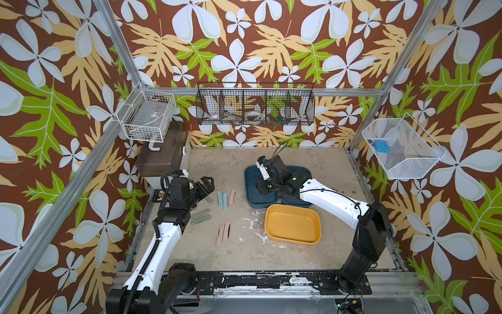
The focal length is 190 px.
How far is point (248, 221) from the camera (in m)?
0.921
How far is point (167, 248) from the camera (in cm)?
49.3
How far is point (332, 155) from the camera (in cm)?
122.2
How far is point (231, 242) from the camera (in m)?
0.862
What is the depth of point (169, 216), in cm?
56.3
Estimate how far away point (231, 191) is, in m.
1.023
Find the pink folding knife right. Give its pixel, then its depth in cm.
(226, 232), 88.4 cm
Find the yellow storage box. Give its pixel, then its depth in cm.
(289, 224), 91.2 cm
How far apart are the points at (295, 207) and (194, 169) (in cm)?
61.5
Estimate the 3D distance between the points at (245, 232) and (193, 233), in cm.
24.1
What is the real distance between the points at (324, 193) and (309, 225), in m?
0.430
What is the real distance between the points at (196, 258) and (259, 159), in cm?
50.1
